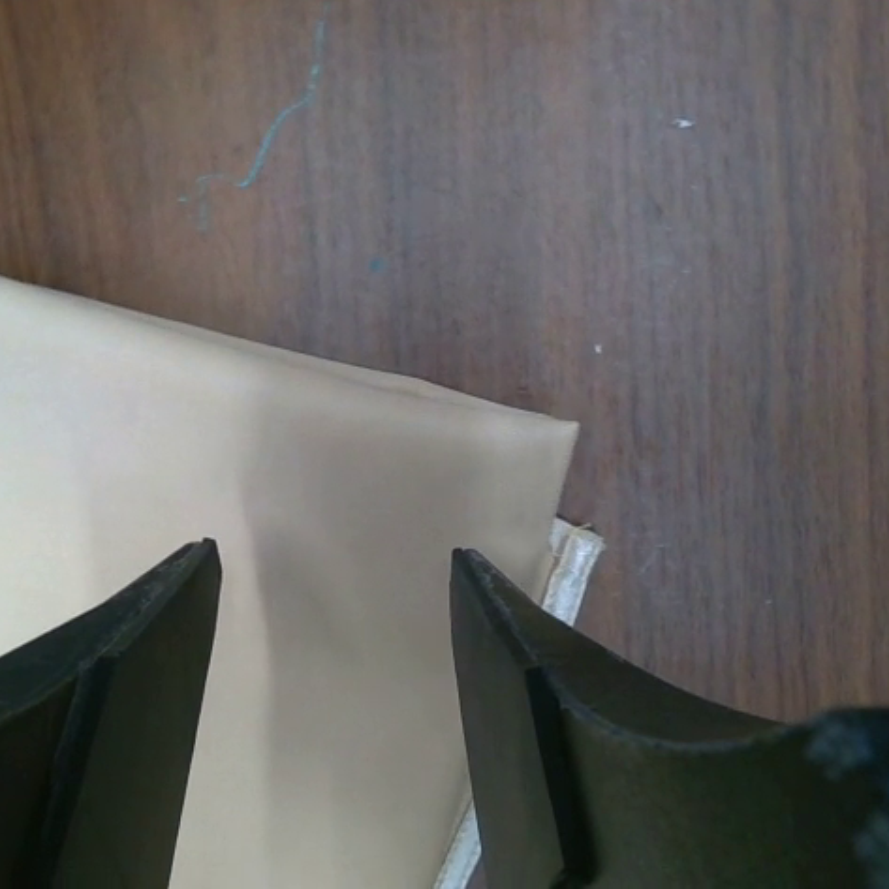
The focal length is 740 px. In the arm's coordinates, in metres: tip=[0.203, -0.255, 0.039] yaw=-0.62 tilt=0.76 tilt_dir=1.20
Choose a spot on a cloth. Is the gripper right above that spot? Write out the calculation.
Cloth: at (42, 476)
Going straight down, the gripper lands at: (361, 535)
Gap right in the image ≈ -0.083 m
Gap up in the image ≈ 0.011 m
Image right, in the arm's axes = (cos(yaw), sin(yaw)) = (cos(-0.62), sin(-0.62)) = (0.814, -0.581)
Image up, in the arm's axes = (-sin(yaw), cos(yaw)) = (0.581, 0.814)
Move = gap right × image right + gap up × image up = -0.083 × (0.814, -0.581) + 0.011 × (0.581, 0.814) = (-0.061, 0.057) m
New position = tip + move = (0.203, -0.255) + (-0.061, 0.057) = (0.142, -0.198) m
Distance to move = √((-0.061)² + 0.057²) = 0.083 m
Lined up (within 0.02 m)? 0.083 ≥ 0.02, so no
